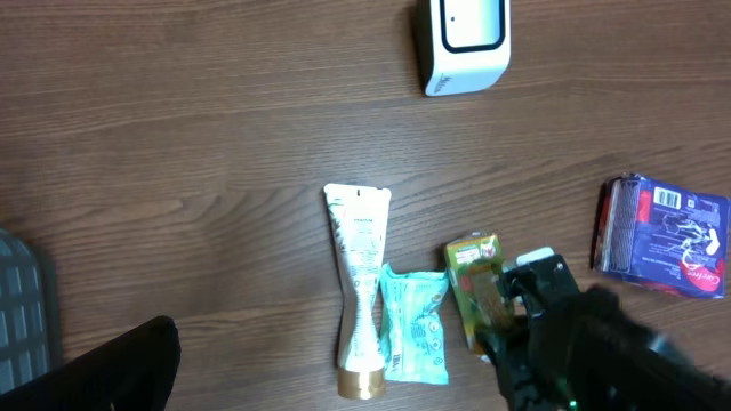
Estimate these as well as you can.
For the white tube, what's the left/right correction for the gripper in centimetres?
left 1.1 centimetres
Would the hand remain short of the white tube following a 10 centimetres forward move along its axis?
yes
